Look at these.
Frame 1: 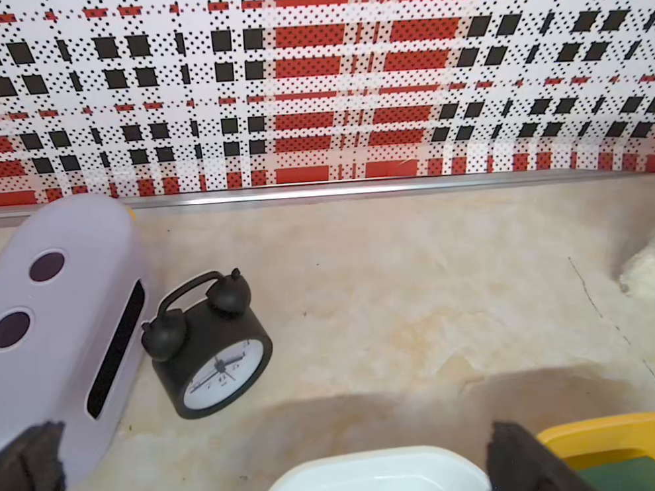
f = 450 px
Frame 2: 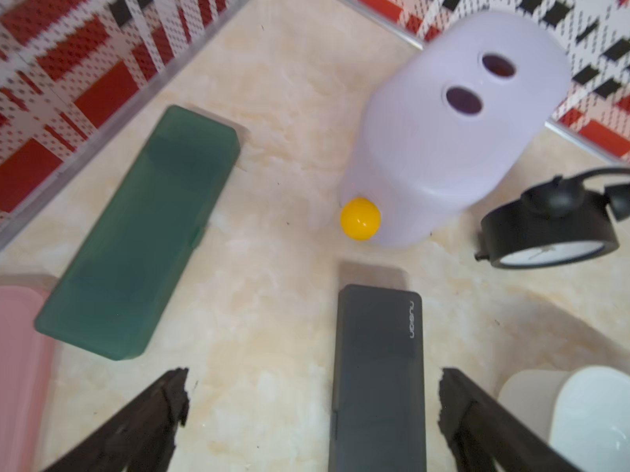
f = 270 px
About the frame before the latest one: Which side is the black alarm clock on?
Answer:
Left.
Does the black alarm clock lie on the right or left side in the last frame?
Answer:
Right.
